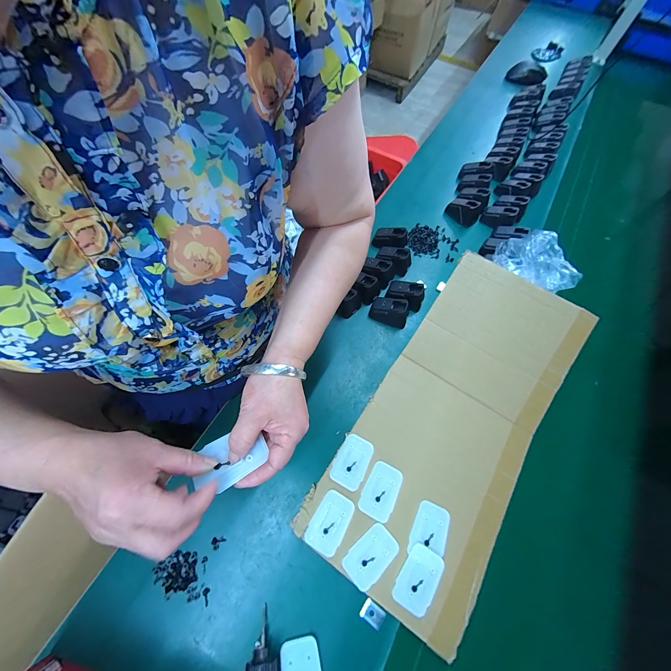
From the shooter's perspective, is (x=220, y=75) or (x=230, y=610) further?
(x=230, y=610)

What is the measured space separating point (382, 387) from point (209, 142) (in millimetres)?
389

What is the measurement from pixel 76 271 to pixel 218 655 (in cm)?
43.9

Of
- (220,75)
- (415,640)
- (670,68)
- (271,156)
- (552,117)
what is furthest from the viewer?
(670,68)

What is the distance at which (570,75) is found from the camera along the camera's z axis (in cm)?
86.0

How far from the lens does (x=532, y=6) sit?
1.090 meters

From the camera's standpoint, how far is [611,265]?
129.3 centimetres

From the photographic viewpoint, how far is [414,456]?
0.423 meters

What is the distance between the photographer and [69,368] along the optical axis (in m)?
0.217

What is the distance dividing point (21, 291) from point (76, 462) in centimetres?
12.4

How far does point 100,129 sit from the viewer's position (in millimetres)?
136

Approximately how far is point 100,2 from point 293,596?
52.0 centimetres

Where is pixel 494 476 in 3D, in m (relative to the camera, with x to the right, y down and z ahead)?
(0.230, 0.205, 0.413)

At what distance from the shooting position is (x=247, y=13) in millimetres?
144

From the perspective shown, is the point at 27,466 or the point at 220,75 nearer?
the point at 220,75

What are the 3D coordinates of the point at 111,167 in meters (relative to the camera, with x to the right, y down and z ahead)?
(-0.114, -0.085, 0.145)

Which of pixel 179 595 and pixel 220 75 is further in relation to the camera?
pixel 179 595

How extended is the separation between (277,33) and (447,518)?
50.2 cm

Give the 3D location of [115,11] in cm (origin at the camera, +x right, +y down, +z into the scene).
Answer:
(-9.3, -13.7, 12.0)

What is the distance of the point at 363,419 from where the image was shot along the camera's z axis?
443 millimetres

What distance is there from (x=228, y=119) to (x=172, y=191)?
2.06 inches

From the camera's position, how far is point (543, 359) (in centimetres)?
45.6

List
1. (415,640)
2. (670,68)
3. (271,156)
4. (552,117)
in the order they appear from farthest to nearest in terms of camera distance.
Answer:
(670,68) → (552,117) → (415,640) → (271,156)
